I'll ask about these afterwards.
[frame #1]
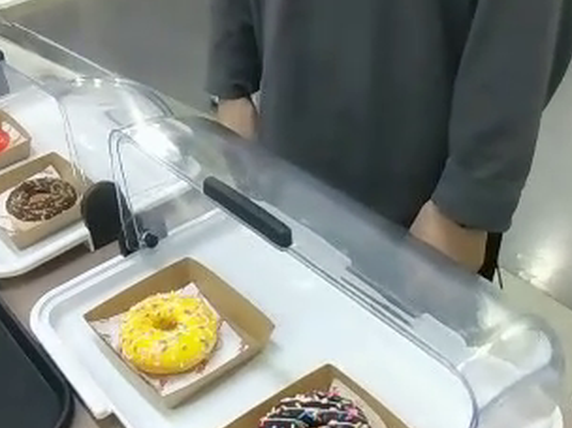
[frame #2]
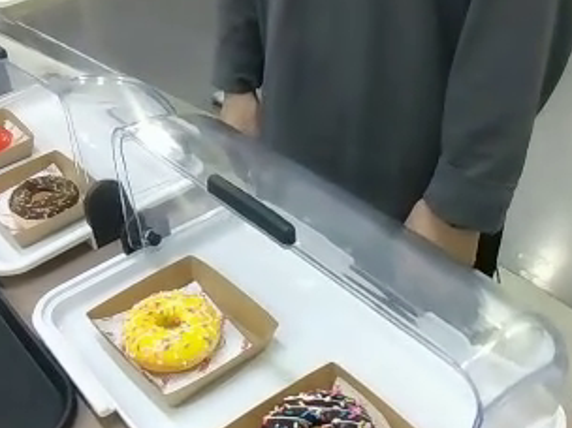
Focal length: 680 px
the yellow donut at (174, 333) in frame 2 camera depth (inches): 24.0
